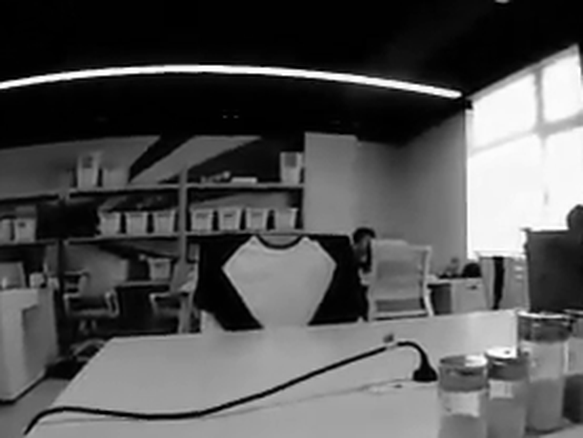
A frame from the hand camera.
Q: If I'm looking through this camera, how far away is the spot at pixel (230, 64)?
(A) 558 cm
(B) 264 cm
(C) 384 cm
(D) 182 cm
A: (C)
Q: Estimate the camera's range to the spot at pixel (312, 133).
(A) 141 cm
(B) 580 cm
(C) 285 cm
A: (B)
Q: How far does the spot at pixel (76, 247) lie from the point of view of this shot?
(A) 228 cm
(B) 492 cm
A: (B)
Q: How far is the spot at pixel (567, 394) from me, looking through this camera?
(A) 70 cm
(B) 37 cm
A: (B)
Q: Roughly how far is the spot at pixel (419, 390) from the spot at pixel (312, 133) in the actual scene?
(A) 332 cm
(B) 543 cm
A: (B)
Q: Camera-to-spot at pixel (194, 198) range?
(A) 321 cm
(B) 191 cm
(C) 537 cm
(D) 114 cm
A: (C)
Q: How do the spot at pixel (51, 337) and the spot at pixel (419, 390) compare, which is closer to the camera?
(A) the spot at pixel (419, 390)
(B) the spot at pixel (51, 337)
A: (A)
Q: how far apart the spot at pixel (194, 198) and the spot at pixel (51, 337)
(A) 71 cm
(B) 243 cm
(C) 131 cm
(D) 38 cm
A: (B)
